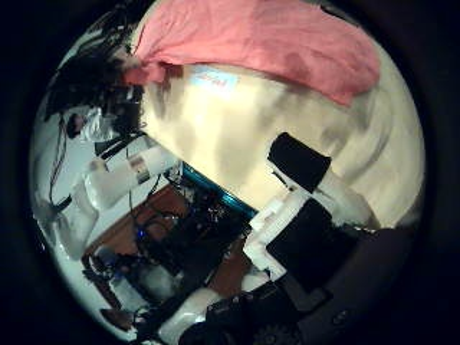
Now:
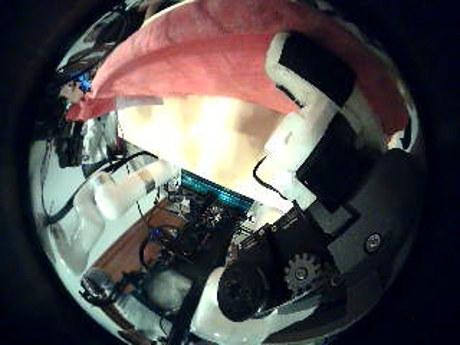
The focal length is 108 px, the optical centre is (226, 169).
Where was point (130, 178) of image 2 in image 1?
[123, 166]
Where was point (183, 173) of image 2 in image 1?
[184, 165]
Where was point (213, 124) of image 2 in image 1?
[218, 104]
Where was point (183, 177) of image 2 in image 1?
[185, 168]
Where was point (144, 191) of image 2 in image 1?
[136, 182]
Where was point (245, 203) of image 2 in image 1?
[251, 211]
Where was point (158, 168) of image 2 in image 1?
[155, 156]
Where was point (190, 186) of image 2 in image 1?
[192, 178]
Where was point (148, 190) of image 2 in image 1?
[140, 181]
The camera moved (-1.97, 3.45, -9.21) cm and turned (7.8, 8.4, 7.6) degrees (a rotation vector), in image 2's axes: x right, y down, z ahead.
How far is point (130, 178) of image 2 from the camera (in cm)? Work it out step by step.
Match in image 1: (123, 166)
Lens distortion: too large to triangulate
Depth ~ 27.1 cm
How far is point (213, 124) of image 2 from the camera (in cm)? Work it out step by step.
Match in image 1: (218, 104)
Lens distortion: too large to triangulate
Depth ~ 27.2 cm
